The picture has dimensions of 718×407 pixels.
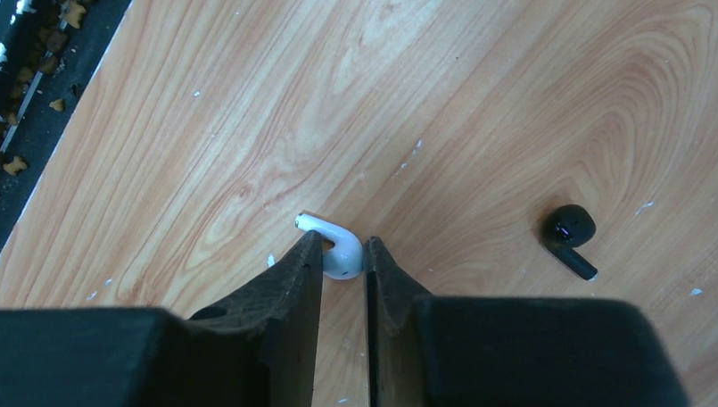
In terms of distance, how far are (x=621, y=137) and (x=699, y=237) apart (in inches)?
1.93

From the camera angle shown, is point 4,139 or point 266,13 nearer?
point 266,13

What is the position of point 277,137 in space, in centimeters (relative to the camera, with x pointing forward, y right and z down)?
(14.7, -3.1, -2.6)

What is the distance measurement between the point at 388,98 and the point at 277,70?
4.3 centimetres

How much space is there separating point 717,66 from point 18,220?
279 millimetres

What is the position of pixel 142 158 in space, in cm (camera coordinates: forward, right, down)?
(15.3, -8.8, -1.8)

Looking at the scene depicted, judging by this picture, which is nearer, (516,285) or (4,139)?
(516,285)

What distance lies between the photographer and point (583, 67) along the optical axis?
132 mm

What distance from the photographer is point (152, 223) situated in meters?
0.159

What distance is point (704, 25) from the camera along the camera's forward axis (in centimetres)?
12.6

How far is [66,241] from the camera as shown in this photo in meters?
0.165

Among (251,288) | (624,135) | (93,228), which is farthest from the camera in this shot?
(93,228)

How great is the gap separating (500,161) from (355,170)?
0.178 feet

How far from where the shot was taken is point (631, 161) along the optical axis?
138mm

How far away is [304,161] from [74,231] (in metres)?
0.106

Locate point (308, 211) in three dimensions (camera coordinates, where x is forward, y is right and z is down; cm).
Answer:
(15.2, -2.0, 0.3)

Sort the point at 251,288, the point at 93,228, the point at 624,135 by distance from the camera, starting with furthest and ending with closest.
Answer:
the point at 93,228 > the point at 624,135 > the point at 251,288

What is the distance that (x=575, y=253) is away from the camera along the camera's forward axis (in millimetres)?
142

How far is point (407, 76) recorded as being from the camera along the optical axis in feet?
0.453

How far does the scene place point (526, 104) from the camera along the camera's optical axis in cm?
13.7

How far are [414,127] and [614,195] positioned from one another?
79 mm

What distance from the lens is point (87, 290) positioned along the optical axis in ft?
0.555

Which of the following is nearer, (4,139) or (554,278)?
(554,278)
